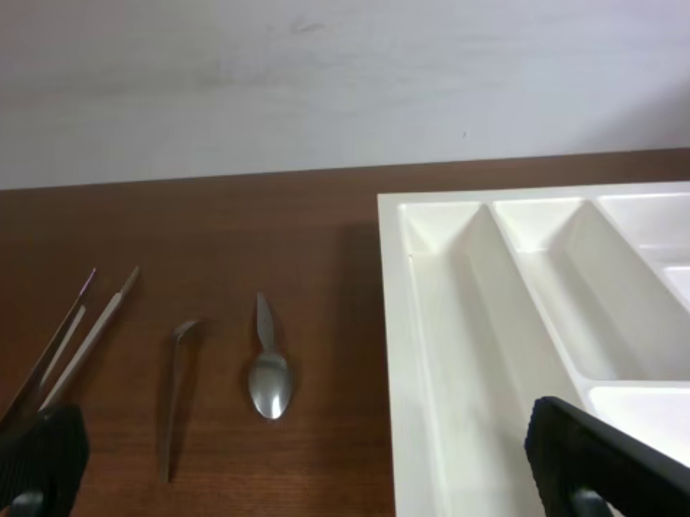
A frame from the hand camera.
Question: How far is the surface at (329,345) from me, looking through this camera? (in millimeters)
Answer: 335 millimeters

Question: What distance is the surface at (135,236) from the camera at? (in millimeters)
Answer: 484 millimeters

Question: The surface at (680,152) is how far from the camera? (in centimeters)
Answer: 57.3 centimeters

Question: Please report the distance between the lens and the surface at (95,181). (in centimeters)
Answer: 60.4 centimeters

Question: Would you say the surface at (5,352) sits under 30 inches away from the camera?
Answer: yes

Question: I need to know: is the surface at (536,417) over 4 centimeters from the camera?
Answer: yes

